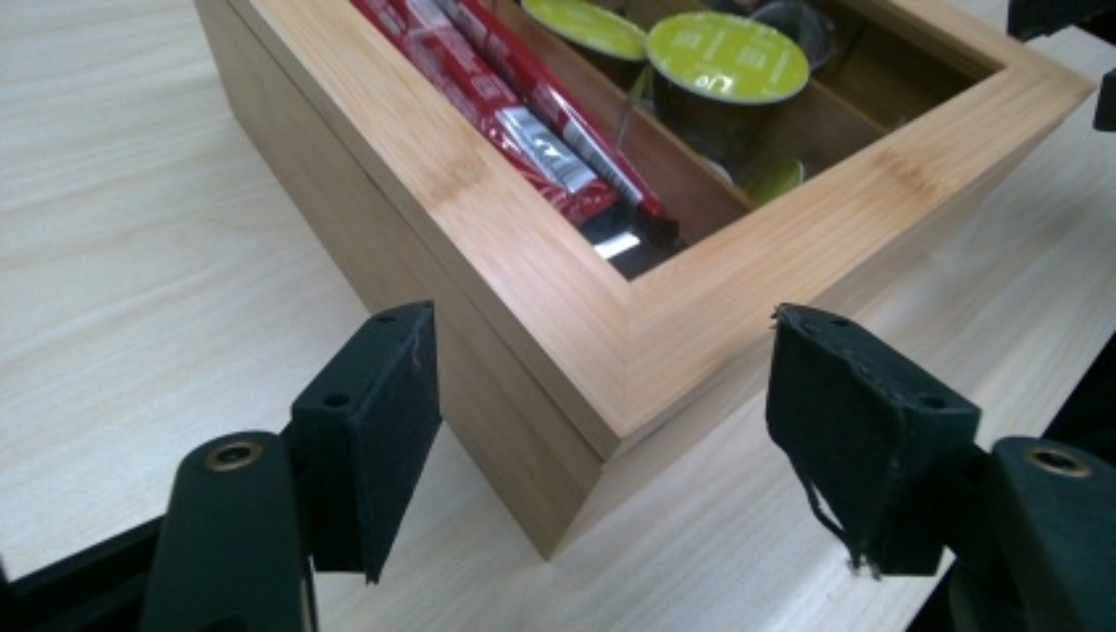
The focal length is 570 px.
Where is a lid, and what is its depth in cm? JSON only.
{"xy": [719, 53], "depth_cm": 18.2}
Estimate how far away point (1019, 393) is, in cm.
22.5
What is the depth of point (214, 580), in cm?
5.0
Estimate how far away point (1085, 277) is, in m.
0.27
